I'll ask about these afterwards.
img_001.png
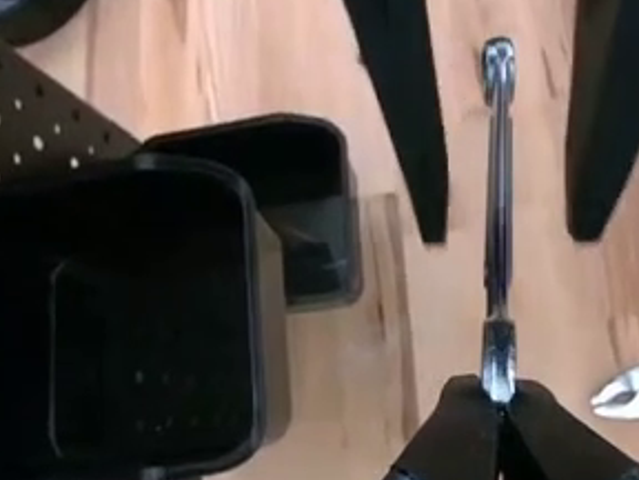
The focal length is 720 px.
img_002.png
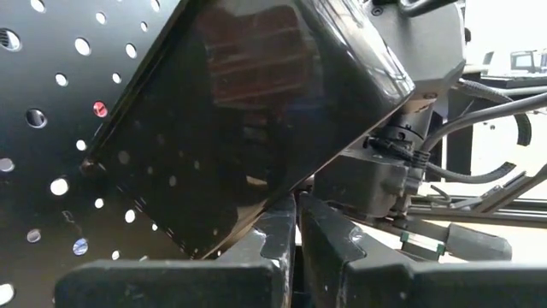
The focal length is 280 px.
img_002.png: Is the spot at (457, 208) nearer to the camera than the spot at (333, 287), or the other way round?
The spot at (333, 287)
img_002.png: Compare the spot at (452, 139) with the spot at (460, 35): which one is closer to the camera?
The spot at (460, 35)
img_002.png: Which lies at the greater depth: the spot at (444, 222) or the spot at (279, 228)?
The spot at (444, 222)
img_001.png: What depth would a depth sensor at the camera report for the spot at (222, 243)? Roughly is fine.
Approximately 271 mm
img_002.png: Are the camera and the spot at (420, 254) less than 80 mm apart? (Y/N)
N
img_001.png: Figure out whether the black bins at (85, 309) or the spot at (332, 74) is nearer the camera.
The black bins at (85, 309)
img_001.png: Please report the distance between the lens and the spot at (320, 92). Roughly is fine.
Approximately 501 mm
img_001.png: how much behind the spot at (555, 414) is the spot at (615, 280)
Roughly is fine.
Approximately 321 mm
